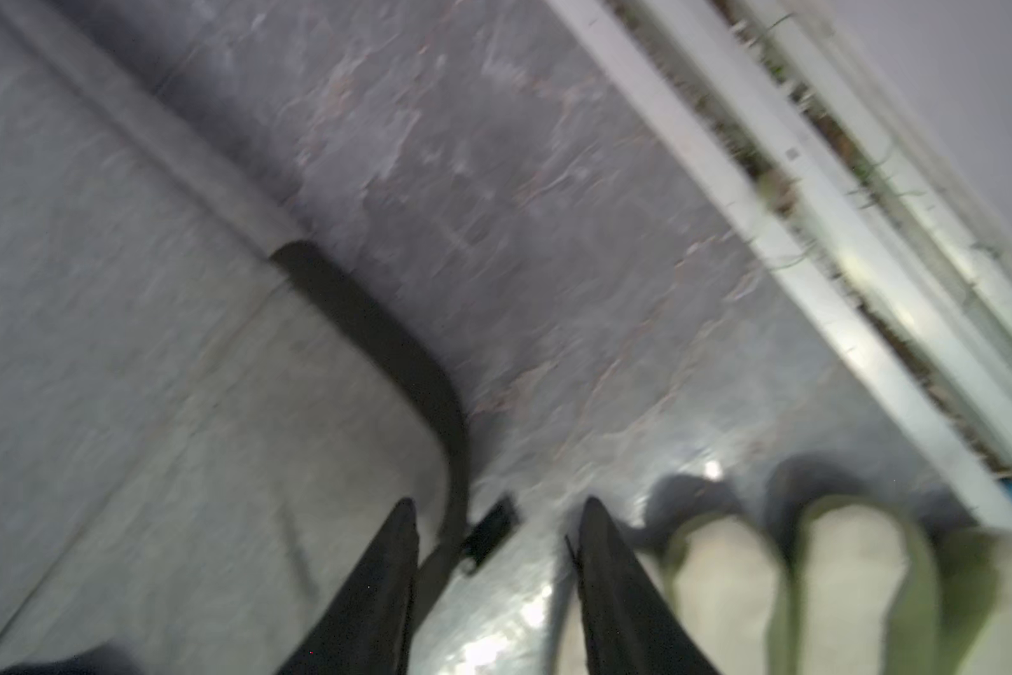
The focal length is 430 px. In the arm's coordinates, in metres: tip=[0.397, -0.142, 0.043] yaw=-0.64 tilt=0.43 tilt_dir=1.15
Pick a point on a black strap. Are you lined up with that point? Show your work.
Black strap: pixel (383, 341)
Where the gripper would land: (501, 466)
Error right in the image ~ -0.033 m
Error up in the image ~ 0.035 m
Image right, in the arm's axes = (cos(yaw), sin(yaw)) = (cos(-0.64), sin(-0.64)) = (0.802, -0.597)
Image up, in the arm's axes = (-sin(yaw), cos(yaw)) = (0.597, 0.802)
Move = error right * image right + error up * image up = -0.033 * (0.802, -0.597) + 0.035 * (0.597, 0.802) = (-0.006, 0.048) m
Goal = tip + move = (0.397, -0.142) + (-0.006, 0.048) = (0.391, -0.094) m
Distance to move = sqrt((-0.006)**2 + 0.048**2) = 0.048 m
Lined up (within 0.02 m)? 0.048 >= 0.02, so no
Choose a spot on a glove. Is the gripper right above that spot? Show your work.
Glove: pixel (727, 572)
Where the gripper would land: (501, 466)
Error right in the image ~ 0.060 m
Error up in the image ~ -0.018 m
Image right, in the arm's axes = (cos(yaw), sin(yaw)) = (cos(-0.64), sin(-0.64)) = (0.802, -0.597)
Image up, in the arm's axes = (-sin(yaw), cos(yaw)) = (0.597, 0.802)
Move = error right * image right + error up * image up = 0.060 * (0.802, -0.597) + (-0.018) * (0.597, 0.802) = (0.037, -0.050) m
Goal = tip + move = (0.397, -0.142) + (0.037, -0.050) = (0.434, -0.192) m
Distance to move = sqrt(0.037**2 + (-0.050)**2) = 0.062 m
Lined up (within 0.02 m)? 0.062 >= 0.02, so no
